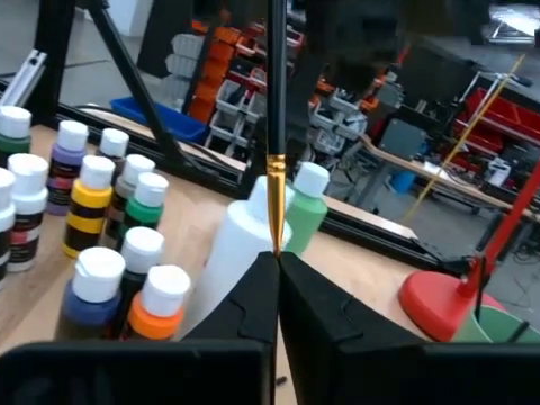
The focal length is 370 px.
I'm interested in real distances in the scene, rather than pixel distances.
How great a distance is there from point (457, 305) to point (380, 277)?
0.11m

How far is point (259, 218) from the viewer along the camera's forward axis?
0.811ft

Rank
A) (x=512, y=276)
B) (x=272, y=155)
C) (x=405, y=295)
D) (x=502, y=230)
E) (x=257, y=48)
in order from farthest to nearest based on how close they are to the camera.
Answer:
(x=512, y=276), (x=257, y=48), (x=405, y=295), (x=502, y=230), (x=272, y=155)

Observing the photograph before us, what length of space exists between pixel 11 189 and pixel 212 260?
149mm

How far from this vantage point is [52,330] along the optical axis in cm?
26.2

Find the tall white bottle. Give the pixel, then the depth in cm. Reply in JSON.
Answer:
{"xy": [237, 253], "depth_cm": 24.7}

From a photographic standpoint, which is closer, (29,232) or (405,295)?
(29,232)

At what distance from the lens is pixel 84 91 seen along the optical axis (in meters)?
3.00

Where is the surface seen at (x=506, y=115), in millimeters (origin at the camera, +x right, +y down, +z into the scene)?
(2334, -865, 3813)

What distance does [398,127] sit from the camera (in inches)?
82.03

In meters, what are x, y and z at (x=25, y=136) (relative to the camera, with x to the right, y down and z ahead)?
(-0.236, -0.064, 0.332)

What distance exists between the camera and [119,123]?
65.2 centimetres

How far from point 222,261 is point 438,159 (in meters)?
2.37

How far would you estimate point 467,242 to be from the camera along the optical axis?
3.85 meters

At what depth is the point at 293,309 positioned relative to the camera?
0.08m

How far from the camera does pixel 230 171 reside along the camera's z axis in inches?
25.05

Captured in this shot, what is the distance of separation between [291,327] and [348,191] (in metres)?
3.44

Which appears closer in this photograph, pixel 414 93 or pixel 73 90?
pixel 73 90
